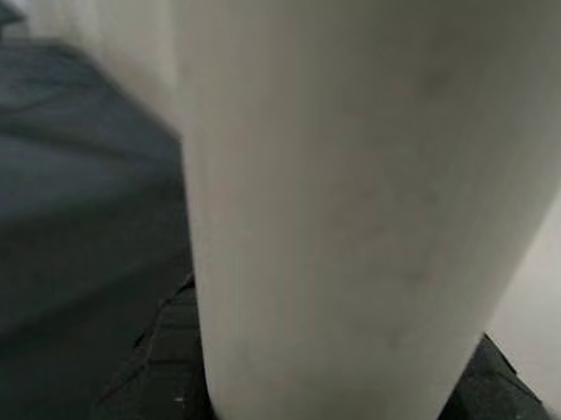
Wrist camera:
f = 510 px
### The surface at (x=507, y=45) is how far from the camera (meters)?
0.040

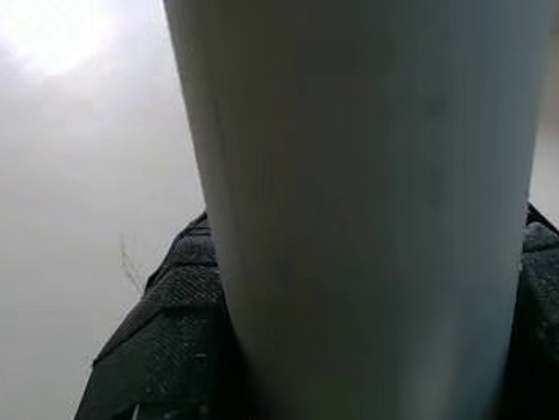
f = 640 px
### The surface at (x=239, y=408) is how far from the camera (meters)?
0.073

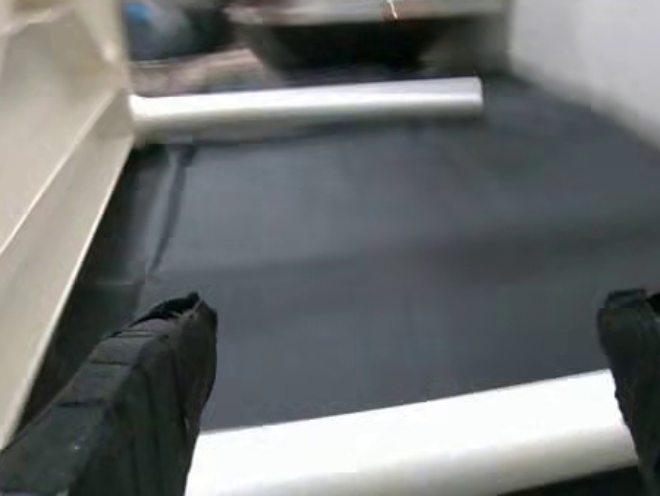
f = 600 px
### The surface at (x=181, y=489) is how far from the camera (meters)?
0.084

